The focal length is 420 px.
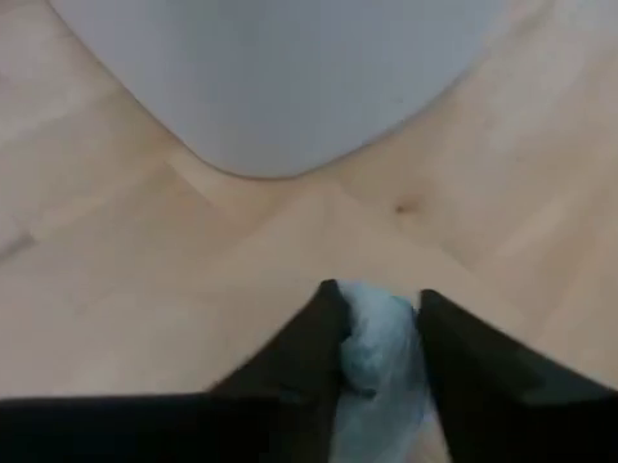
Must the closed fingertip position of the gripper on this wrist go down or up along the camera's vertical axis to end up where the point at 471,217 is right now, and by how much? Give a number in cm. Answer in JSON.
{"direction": "up", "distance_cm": 2.4}

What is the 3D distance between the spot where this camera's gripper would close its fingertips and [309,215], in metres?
0.035

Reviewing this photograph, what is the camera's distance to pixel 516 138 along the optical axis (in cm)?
14.2

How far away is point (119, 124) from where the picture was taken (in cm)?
14.1

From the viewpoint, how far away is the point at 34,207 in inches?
4.88

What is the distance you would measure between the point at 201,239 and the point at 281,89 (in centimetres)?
6.4

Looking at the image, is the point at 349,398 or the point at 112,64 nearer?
the point at 349,398

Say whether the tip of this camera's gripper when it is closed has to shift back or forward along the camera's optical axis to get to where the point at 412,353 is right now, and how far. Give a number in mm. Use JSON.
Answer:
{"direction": "back", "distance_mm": 19}

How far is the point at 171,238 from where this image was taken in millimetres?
120

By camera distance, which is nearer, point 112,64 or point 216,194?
point 216,194

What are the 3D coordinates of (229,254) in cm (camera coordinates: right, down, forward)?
(-2.2, 0.6, 11.8)

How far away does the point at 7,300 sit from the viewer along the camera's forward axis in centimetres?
11.1

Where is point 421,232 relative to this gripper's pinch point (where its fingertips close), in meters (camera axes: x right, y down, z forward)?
(0.014, -0.020, 0.014)

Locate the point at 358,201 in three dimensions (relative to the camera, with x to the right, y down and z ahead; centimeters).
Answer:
(1.5, -0.9, 12.7)

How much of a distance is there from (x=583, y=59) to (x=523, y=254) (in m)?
0.104

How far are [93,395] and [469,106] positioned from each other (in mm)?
145

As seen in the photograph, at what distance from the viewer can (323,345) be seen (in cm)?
7.2

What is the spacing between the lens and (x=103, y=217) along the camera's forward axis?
0.123 m

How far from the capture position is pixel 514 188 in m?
0.131

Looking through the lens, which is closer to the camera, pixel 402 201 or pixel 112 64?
pixel 402 201

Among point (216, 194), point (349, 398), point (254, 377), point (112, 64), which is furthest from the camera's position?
point (112, 64)

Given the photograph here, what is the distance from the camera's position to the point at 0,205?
0.124 m

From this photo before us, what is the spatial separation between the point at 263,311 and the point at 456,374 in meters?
0.053

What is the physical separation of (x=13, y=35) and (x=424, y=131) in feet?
0.499

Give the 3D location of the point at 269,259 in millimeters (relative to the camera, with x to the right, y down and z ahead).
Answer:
(-11, 8, 117)

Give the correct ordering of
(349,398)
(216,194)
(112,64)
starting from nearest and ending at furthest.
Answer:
(349,398)
(216,194)
(112,64)
